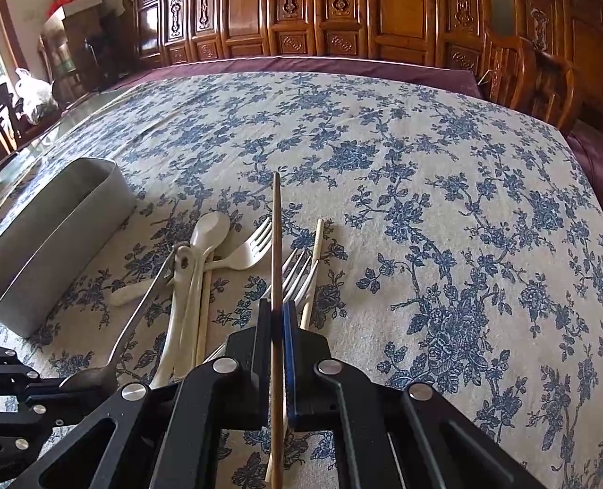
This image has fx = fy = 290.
closest to lens, point (390, 28) or point (184, 46)	point (390, 28)
point (480, 327) z-depth	17cm
measured depth of point (379, 259)	21cm
